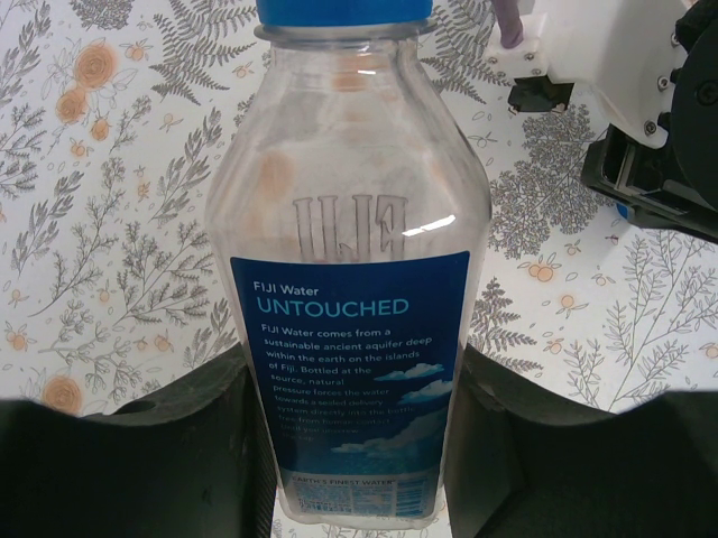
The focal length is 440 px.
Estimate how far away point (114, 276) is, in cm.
37.2
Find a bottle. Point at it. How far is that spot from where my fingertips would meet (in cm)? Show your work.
Where the fingertips would meet: pixel (358, 325), depth ≈ 14.9 cm
Bottle: pixel (350, 204), depth ≈ 7.2 cm
Ahead = object depth − fingertip depth = 7.2 − 14.9 = -7.7 cm
Right of the fingertips ≈ -0.2 cm
Down from the fingertips ≈ -3.0 cm
Straight-line distance = √(ahead² + right² + down²) = √((-7.7)² + (-0.2)² + (-3.0)²) = 8.3 cm
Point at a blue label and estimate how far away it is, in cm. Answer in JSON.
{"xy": [355, 341], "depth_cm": 8.0}
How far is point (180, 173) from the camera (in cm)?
36.6
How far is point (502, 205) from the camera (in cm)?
31.9
